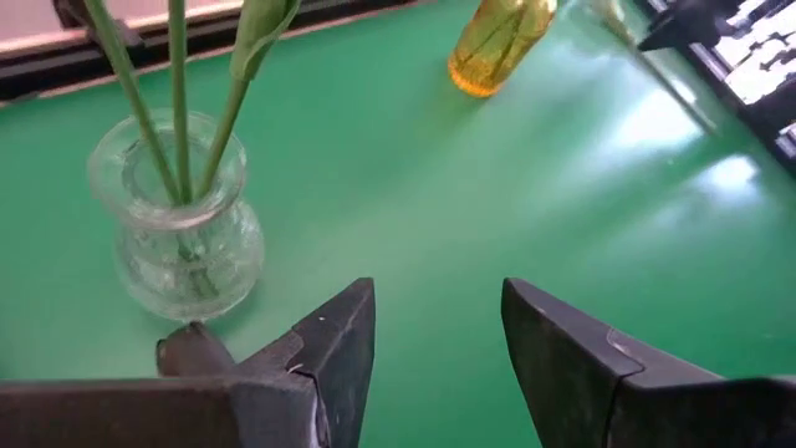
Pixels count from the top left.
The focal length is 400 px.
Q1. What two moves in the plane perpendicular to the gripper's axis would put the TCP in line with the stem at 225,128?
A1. Move 6.7 cm left and 4.1 cm up.

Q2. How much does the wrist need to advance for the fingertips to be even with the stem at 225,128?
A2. The stem at 225,128 is 3.5 cm ahead.

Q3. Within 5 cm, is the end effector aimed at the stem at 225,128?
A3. no

